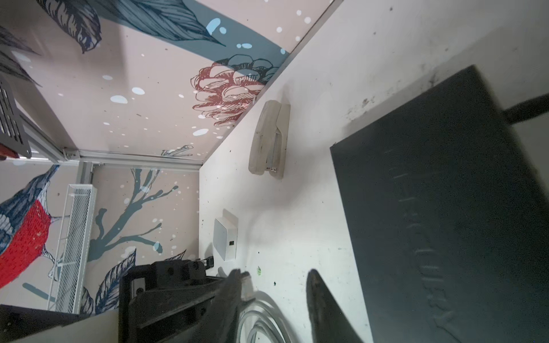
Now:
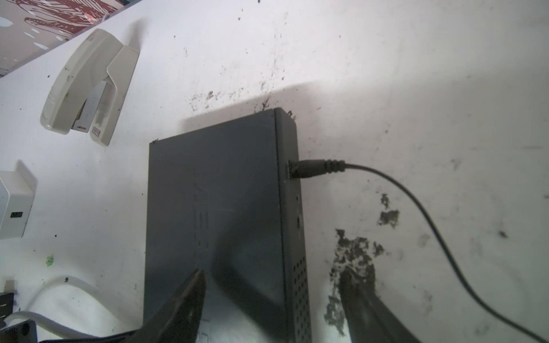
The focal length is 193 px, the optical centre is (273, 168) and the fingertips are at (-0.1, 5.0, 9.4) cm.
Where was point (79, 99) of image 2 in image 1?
[267, 148]
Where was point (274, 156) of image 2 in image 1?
[488, 107]
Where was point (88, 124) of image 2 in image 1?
[270, 165]
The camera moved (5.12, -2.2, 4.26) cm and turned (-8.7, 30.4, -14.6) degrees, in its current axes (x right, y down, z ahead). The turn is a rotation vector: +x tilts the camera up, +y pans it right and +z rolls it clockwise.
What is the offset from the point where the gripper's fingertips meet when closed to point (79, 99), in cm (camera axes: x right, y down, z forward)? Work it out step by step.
Same point in image 1: (267, 148)
Lens distortion: small
With the camera's turn undone = (267, 148) rotated by (8.7, -30.4, 14.6) degrees = (162, 95)
Disparity in x = 162 − 79 = 83 px
Pixels from centre = 162 − 273 = -111 px
Depth = (focal length × move right − pixels from centre × move ahead) ÷ disparity = (193 × 5.12 − (-111) × 4.26) ÷ 83 = (988.16 − (-472.86)) ÷ 83 = 1461.02 ÷ 83 = 17.6 cm
Right of the camera ≈ -17.8 cm
Down from the camera ≈ -5.9 cm
Offset = (right, down, depth) − fingertips = (-17.8, -5.9, 17.6) − (-0.1, 5.0, 9.4) = (-17.7, -10.9, 8.2) cm
Between the fingers? no
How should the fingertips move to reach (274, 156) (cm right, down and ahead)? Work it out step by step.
Same point in image 1: (488, 107)
Lens distortion: small
With the camera's turn undone = (488, 107) rotated by (8.7, -30.4, 14.6) degrees = (347, 128)
Disparity in x = 347 − 274 = 73 px
Pixels from centre = 347 − 273 = 74 px
Depth = (focal length × move right − pixels from centre × move ahead) ÷ disparity = (193 × 5.12 − 74 × 4.26) ÷ 73 = (988.16 − 315.24) ÷ 73 = 672.92 ÷ 73 = 9.2 cm
Right of the camera = (x − centre x) × depth ÷ focal length = (274 − 273) × 9.2 ÷ 193 = 0.0 cm
Down from the camera = (y − centre y) × depth ÷ focal length = (156 − 168) × 9.2 ÷ 193 = -0.6 cm
Offset = (right, down, depth) − fingertips = (0.0, -0.6, 9.2) − (-0.1, 5.0, 9.4) = (0.1, -5.6, -0.2) cm
Between the fingers? no
